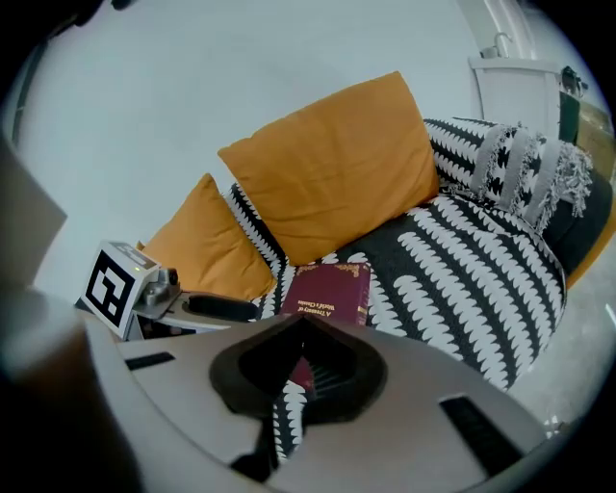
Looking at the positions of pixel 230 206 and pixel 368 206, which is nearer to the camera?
pixel 368 206

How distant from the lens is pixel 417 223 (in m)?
0.294

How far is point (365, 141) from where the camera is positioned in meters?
0.252

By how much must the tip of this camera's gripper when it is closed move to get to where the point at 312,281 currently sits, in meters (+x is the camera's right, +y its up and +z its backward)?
(0.017, -0.022, -0.181)

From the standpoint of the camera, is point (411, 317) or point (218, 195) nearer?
point (411, 317)

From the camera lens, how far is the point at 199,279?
36.0cm

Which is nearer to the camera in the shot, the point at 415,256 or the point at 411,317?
the point at 411,317

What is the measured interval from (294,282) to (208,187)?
32.7cm

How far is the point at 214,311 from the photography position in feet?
0.558

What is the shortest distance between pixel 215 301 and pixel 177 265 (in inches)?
12.23

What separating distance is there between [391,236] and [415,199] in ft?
0.391

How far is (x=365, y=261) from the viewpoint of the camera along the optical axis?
31.5 cm

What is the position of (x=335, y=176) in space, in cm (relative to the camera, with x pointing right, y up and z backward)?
(5.8, 14.1, -28.2)

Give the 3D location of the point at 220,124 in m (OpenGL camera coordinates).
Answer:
(-0.283, 0.393, -0.353)

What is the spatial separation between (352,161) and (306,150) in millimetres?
97

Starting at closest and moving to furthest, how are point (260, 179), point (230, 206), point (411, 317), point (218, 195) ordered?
1. point (411, 317)
2. point (260, 179)
3. point (218, 195)
4. point (230, 206)

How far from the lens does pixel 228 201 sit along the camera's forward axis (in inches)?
16.81

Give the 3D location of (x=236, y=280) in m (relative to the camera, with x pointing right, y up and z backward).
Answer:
(-0.201, -0.103, -0.382)

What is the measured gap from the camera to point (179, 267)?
1.144 ft

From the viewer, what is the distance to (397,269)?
26.0cm

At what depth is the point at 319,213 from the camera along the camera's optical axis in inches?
12.68

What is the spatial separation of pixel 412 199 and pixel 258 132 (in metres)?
0.401

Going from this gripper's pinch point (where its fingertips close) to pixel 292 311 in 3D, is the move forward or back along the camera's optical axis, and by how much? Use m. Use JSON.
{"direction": "forward", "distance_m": 0.157}

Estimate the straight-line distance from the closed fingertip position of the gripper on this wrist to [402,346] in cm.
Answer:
7.5

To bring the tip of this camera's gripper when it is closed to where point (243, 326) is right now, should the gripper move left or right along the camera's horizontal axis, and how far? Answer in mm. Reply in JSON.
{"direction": "left", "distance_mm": 32}

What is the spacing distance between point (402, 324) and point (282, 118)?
470 mm

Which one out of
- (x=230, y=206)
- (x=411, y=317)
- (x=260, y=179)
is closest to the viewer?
(x=411, y=317)
